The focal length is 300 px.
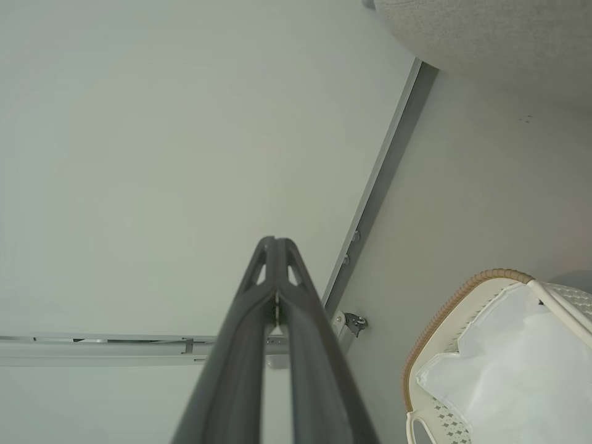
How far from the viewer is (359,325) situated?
0.83 metres

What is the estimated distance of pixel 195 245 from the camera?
0.77m

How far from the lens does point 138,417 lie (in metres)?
0.65

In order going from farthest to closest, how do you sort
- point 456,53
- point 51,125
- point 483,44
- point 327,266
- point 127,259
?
point 327,266 > point 127,259 > point 51,125 > point 456,53 > point 483,44

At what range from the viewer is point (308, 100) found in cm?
64.4

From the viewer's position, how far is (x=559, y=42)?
0.630ft

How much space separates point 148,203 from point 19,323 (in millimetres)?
537

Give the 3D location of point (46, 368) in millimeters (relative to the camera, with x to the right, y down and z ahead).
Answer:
(-614, 363, 672)

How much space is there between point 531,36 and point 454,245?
468 mm

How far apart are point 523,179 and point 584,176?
0.08m

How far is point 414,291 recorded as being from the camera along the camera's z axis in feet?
2.30

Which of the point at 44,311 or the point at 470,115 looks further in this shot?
the point at 44,311

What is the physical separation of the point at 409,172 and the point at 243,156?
401mm

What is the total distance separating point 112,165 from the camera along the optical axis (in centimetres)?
61.5

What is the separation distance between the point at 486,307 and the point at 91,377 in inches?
33.10

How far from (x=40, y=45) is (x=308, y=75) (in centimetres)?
50.0

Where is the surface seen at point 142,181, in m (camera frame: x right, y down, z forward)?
(-0.346, -0.091, 0.649)

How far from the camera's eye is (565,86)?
0.24m

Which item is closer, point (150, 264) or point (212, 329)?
point (150, 264)

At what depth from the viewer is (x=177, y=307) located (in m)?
0.86

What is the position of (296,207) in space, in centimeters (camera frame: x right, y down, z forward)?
(0.1, -3.7, 77.4)

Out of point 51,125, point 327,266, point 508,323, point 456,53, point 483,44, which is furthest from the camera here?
point 327,266

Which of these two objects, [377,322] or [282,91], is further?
[377,322]
